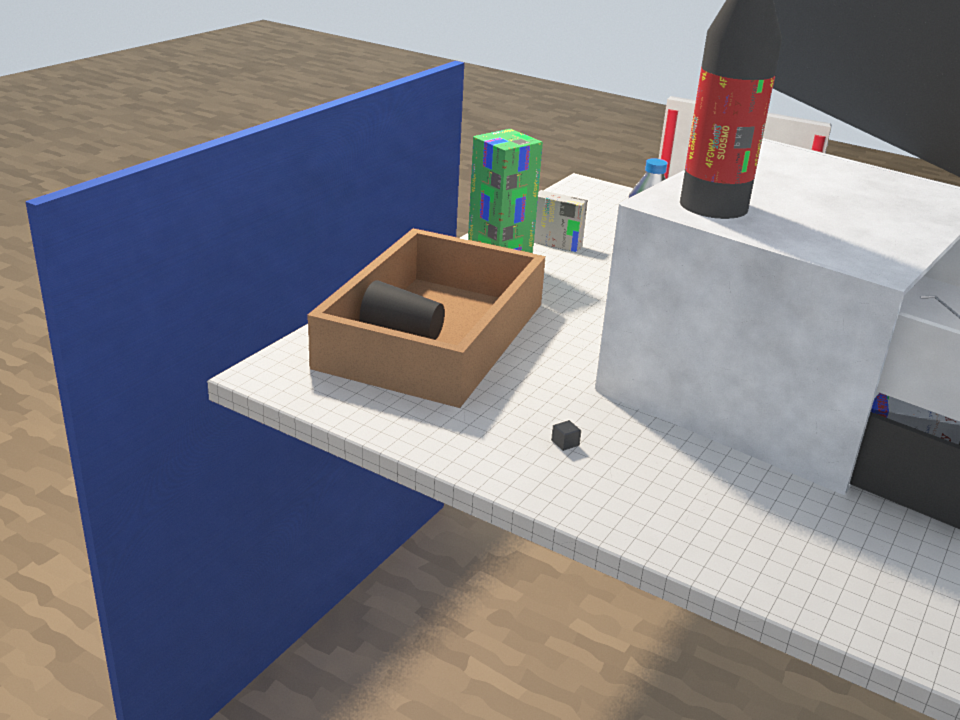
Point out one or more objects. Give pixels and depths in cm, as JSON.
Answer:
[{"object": "block", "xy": [566, 435], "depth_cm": 112.3}]

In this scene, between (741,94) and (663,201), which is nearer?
(741,94)

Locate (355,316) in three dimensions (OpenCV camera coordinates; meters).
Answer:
(-0.160, -0.056, 1.318)

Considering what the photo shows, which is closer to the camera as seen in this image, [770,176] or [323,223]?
[770,176]

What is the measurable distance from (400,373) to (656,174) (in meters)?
0.513

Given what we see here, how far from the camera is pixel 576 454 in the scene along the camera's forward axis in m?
1.129

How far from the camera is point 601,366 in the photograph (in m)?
1.228

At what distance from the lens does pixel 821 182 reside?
1.231 metres

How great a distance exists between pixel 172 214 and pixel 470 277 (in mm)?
429

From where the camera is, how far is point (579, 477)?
3.585 feet

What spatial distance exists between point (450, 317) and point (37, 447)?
167.8 centimetres

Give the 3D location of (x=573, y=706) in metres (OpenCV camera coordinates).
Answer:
(0.182, 0.674, 1.993)

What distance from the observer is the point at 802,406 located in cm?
108.2

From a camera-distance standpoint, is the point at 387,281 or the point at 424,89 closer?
the point at 387,281

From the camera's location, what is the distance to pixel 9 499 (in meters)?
2.443

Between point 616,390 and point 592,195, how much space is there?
0.689 meters

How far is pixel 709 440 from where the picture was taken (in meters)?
1.168

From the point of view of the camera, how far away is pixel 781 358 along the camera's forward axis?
1076mm
